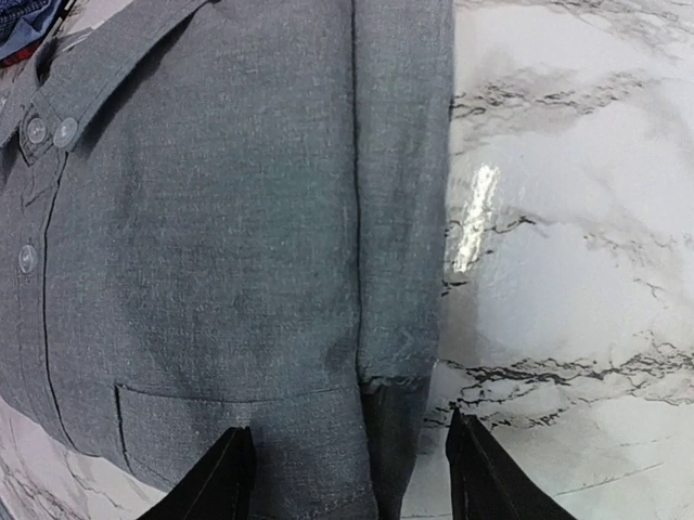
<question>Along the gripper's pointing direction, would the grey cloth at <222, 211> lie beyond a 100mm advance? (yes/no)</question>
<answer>No.</answer>
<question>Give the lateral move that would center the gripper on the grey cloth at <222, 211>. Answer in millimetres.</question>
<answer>left by 36</answer>
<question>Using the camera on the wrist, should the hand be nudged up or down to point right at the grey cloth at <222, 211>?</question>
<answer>up</answer>
